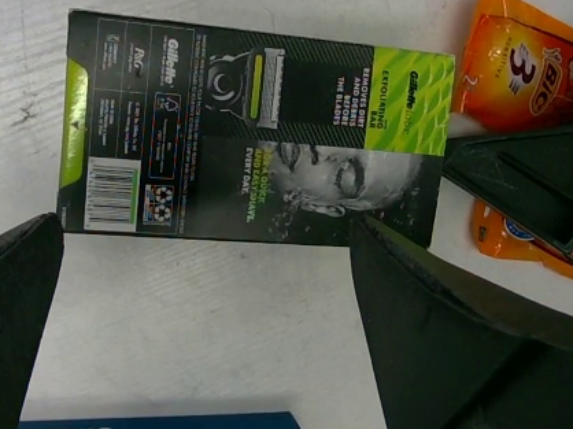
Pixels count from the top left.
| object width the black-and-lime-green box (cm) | 9.4 |
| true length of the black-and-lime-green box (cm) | 17.7 |
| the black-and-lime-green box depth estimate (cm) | 24.0 |
